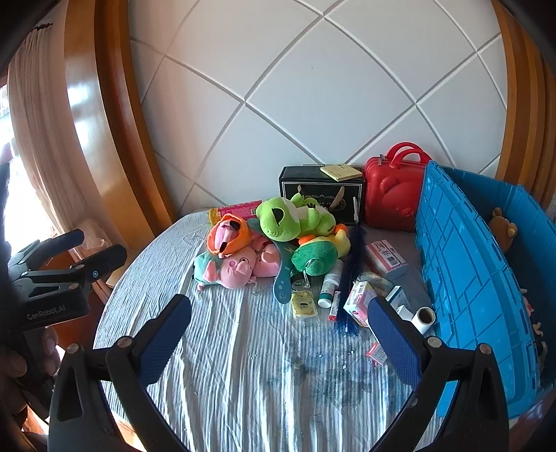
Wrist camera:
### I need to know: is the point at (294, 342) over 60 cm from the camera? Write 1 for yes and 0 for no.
0

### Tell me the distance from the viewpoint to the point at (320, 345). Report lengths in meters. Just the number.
0.431

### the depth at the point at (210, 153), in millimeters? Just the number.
793

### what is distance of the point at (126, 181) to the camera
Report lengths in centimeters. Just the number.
75.6

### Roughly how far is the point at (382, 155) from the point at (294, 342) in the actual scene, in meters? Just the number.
0.622

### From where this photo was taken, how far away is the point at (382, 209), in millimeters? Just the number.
634

